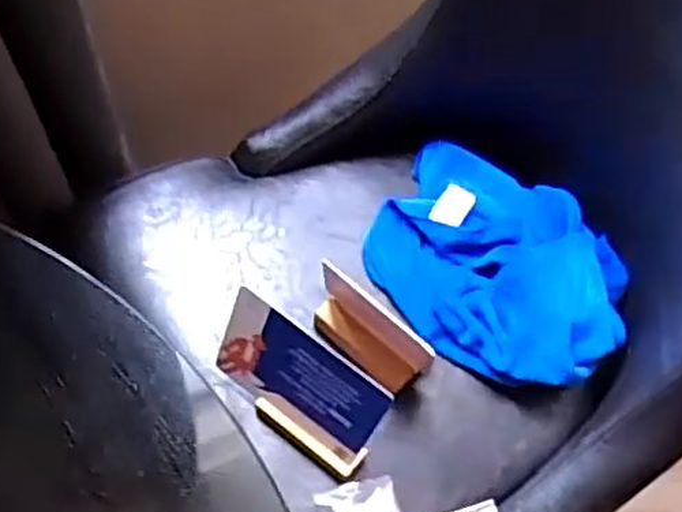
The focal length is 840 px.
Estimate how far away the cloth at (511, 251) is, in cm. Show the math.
Endpoints: (379, 209), (623, 344)
Actual size ≈ 25.4 cm
Apparent size = sqrt((623 - 379)^2 + (344 - 209)^2) = 279 px
Depth = focal length * actual size / apparent size = 840 * 25.4 / 279 = 76.5 cm
